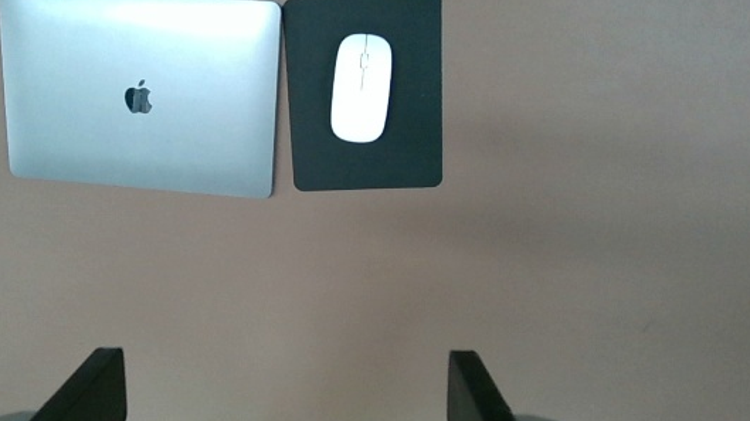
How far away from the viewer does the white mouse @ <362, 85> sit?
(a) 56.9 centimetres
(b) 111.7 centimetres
a

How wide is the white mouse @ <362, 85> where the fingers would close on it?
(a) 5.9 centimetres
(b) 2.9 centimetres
a

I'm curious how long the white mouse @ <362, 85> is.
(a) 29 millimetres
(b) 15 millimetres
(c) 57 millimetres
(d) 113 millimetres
d

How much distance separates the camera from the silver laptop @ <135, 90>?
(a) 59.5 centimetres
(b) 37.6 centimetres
a

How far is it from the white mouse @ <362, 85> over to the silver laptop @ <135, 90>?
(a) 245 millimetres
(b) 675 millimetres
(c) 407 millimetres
a

